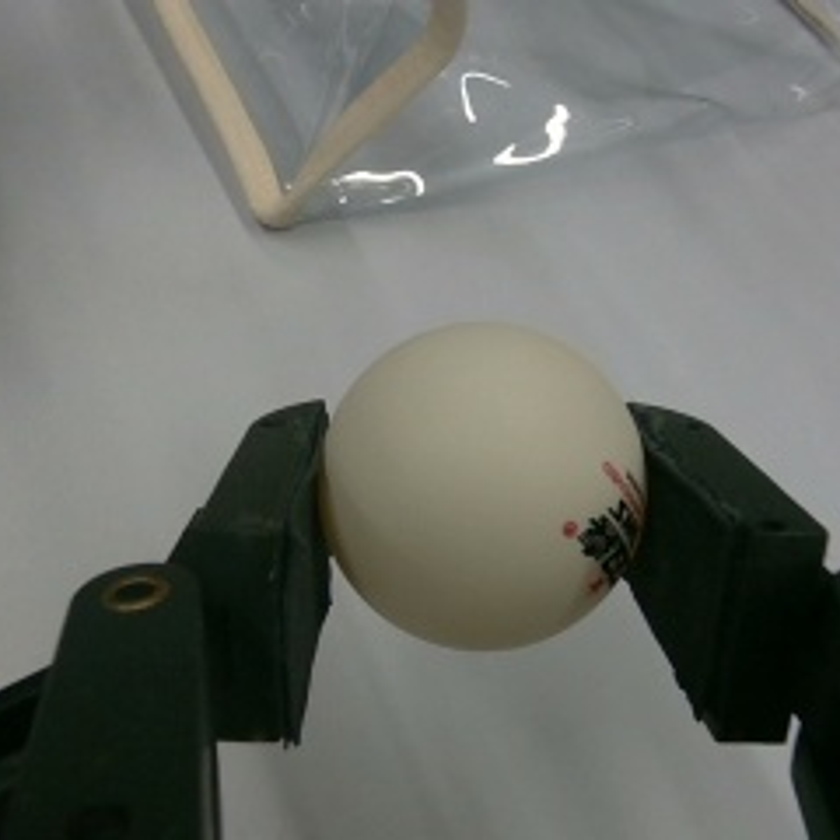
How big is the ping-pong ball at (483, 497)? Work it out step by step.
Physical span ~ 3.3 cm
Opposite edges: (483, 323), (483, 649)
Span in pixels = 649 - 323 = 326 px
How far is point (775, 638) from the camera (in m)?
0.07
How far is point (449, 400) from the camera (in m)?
0.07
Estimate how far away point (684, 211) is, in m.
0.23
